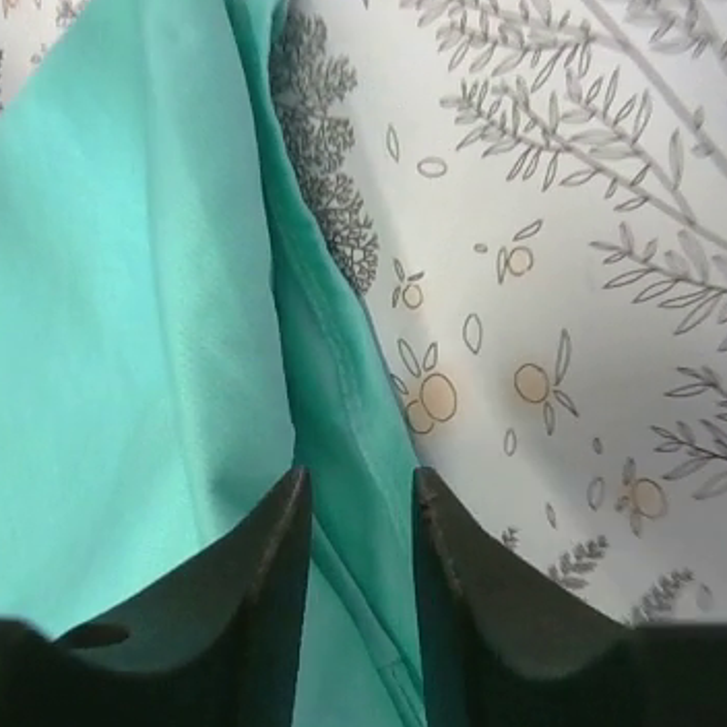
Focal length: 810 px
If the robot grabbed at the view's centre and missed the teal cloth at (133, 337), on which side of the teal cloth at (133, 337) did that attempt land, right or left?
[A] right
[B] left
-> [A] right
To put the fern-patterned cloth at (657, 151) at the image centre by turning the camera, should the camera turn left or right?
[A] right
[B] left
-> [A] right
